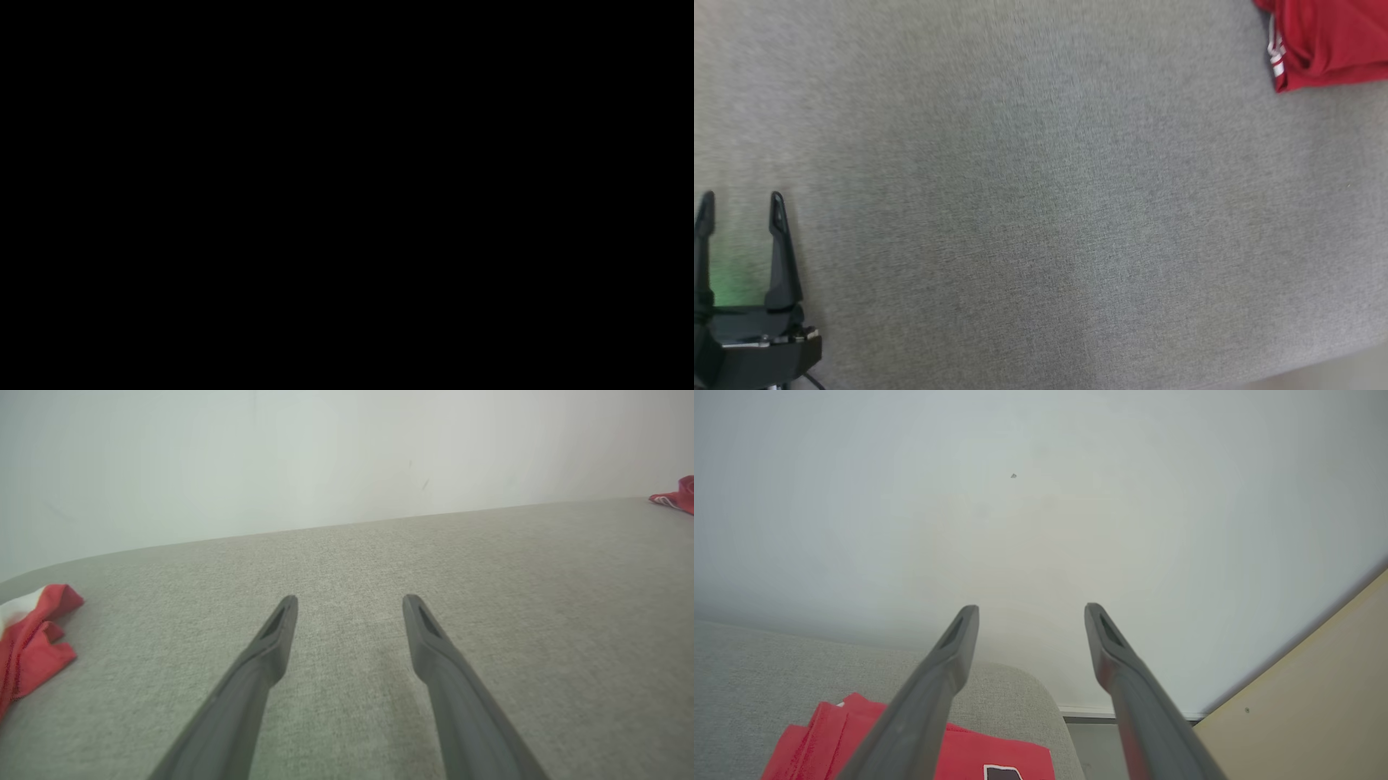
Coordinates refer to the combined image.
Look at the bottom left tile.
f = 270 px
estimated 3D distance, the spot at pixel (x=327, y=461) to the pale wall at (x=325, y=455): 0.4 inches
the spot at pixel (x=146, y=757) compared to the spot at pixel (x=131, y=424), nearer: The spot at pixel (x=146, y=757)
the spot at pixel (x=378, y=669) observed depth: 4.9 inches
